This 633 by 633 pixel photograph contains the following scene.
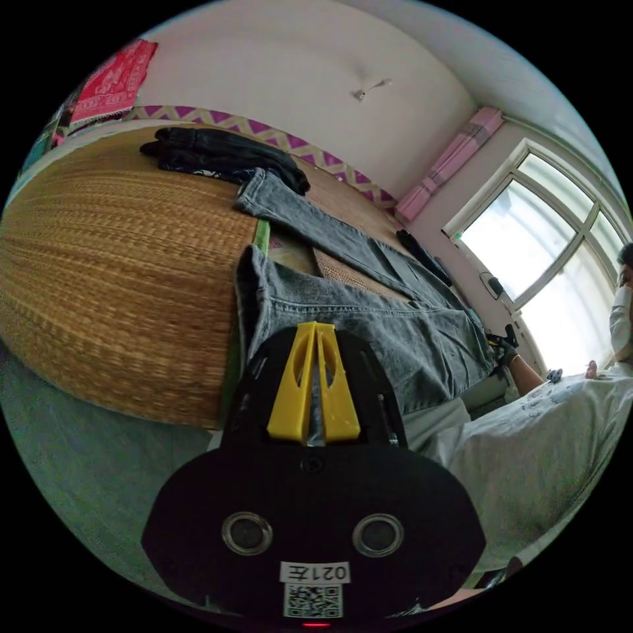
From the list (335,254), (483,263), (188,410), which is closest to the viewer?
(188,410)

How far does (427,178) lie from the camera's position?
1506 millimetres

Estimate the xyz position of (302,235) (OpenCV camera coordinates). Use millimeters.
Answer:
(-38, -173, 351)

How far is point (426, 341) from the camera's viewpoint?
35.7cm

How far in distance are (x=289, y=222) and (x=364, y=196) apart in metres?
1.852

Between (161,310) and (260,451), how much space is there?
161 millimetres

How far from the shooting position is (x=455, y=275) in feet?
4.852

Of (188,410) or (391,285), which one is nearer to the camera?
(188,410)

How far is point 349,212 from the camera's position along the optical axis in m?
0.735

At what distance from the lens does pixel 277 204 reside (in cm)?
34.7

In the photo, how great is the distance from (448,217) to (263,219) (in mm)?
2109

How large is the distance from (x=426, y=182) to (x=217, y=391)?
8.150ft

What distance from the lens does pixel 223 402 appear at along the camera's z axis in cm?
12.8

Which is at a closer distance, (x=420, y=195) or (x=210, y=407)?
(x=210, y=407)

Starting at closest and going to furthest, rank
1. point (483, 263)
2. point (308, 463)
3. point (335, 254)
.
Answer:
point (308, 463)
point (335, 254)
point (483, 263)

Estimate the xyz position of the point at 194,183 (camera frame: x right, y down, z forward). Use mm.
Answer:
(-259, -281, 262)

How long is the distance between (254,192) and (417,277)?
62.8 cm

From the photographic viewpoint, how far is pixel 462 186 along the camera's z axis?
4.343ft

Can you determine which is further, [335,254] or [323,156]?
[323,156]

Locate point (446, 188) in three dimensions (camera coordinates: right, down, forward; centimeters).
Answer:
(141.3, -150.1, 147.7)

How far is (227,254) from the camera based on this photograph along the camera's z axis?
0.212 m

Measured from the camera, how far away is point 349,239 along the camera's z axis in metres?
0.500

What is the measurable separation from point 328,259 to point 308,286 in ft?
0.478
